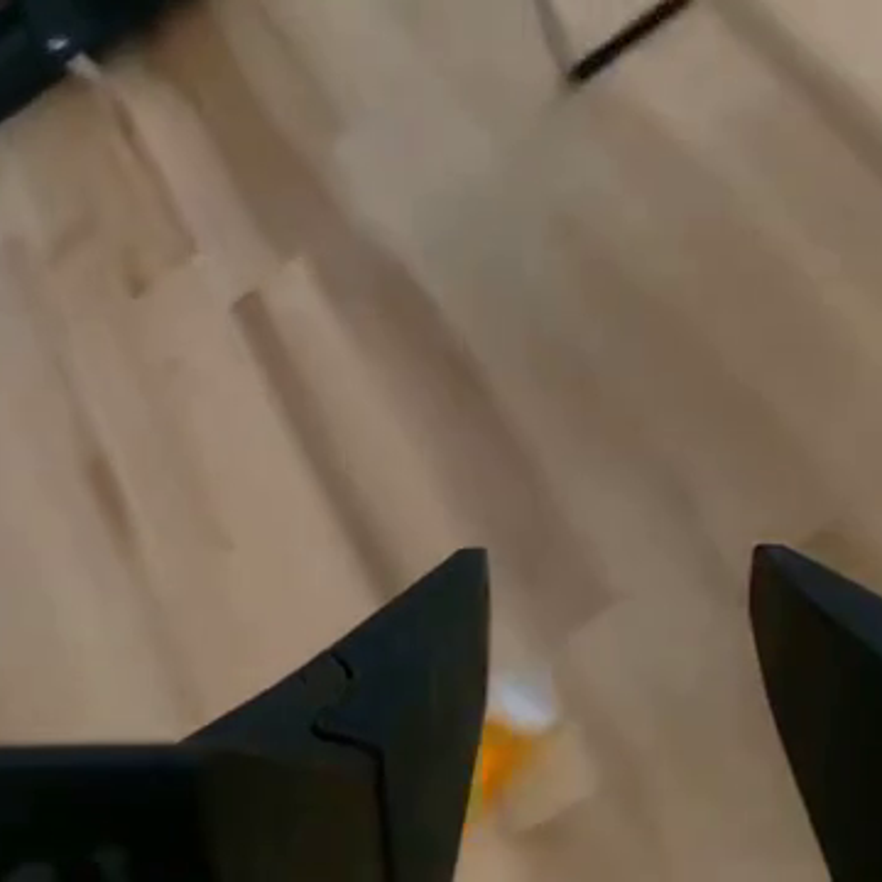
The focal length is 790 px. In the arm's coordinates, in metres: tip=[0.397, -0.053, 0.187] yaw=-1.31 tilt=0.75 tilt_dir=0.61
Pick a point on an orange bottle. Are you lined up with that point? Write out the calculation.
Orange bottle: pixel (503, 733)
Going straight down, the gripper lands at: (748, 661)
Gap right in the picture ≈ -0.092 m
Gap up in the picture ≈ -0.025 m
Picture right, in the arm's axes = (cos(yaw), sin(yaw)) = (cos(-1.31), sin(-1.31)) = (0.258, -0.966)
Picture up, in the arm's axes = (-sin(yaw), cos(yaw)) = (0.966, 0.258)
Move = gap right × picture right + gap up × picture up = -0.092 × (0.258, -0.966) + (-0.025) × (0.966, 0.258) = (-0.048, 0.082) m
New position = tip + move = (0.397, -0.053) + (-0.048, 0.082) = (0.349, 0.029) m
Length of the move = √((-0.048)² + 0.082²) = 0.095 m
Lined up (within 0.02 m)? 0.095 ≥ 0.02, so no
